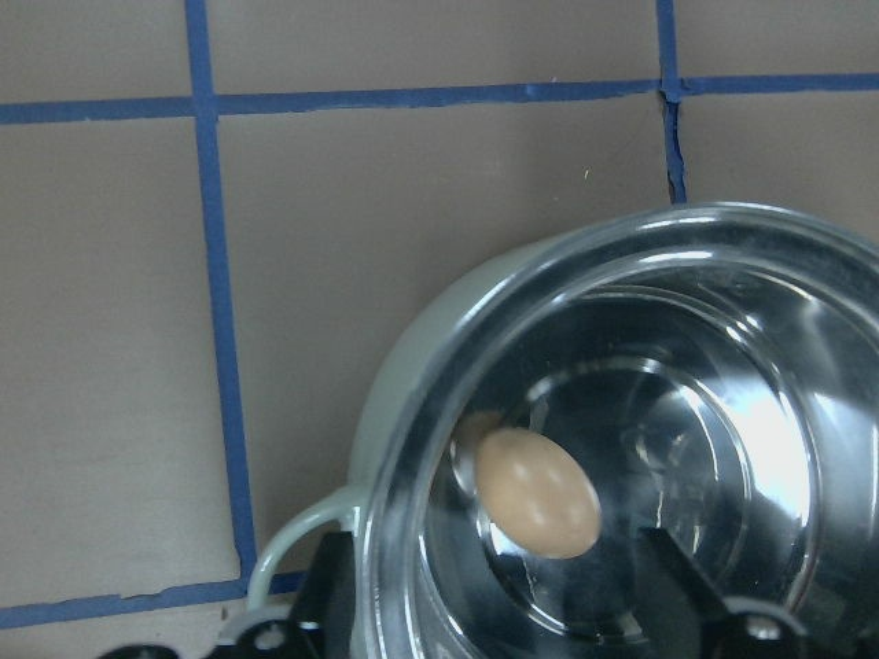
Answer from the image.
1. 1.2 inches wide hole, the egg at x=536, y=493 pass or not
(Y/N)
N
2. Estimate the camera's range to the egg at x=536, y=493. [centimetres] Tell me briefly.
The egg at x=536, y=493 appears at a camera distance of 25.8 centimetres.
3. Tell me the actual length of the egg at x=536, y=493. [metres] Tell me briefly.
From one end to the other, the egg at x=536, y=493 is roughly 0.062 metres.
